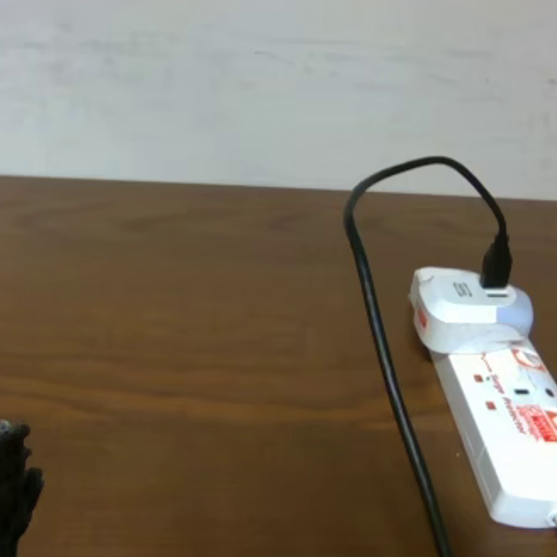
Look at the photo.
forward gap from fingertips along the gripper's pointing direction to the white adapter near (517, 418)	16.7 centimeters
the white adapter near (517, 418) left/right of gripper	Right
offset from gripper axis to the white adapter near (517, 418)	Right 12.2 centimeters, down 12.4 centimeters
